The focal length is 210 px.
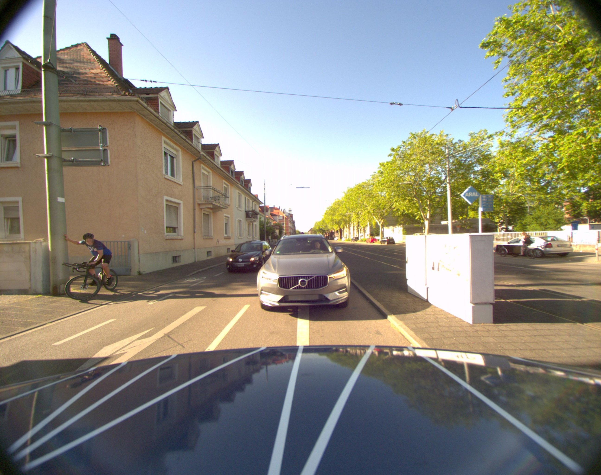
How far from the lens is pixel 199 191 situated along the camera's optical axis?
48.9ft

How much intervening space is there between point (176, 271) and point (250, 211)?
16.6 metres

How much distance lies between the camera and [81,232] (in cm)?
923

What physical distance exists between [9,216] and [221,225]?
1093 cm

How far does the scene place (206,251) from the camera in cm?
1563

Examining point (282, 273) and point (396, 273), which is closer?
point (282, 273)

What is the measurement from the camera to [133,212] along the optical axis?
9.23 m

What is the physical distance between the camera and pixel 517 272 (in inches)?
323

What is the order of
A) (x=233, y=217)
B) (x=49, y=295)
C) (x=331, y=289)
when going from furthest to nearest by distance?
(x=233, y=217) > (x=49, y=295) > (x=331, y=289)

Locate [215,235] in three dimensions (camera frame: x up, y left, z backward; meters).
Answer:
(0.32, 7.10, -17.40)

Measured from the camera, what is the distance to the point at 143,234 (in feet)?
31.5

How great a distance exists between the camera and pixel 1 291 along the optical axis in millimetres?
5808

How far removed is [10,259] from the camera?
5.79m

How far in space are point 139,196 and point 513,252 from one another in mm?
21781

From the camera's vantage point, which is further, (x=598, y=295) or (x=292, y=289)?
(x=598, y=295)

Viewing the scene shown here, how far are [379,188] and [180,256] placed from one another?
80.9 feet

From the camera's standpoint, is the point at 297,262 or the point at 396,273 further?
the point at 396,273

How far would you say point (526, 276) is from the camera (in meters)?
7.39

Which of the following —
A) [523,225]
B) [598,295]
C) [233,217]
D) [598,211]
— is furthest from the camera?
[598,211]

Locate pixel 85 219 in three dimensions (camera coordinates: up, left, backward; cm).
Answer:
(90, 945, -924)

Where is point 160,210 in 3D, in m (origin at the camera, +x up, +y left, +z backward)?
(1.49, 7.21, -10.76)

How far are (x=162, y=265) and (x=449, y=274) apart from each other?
39.4ft

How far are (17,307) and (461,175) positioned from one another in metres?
34.5
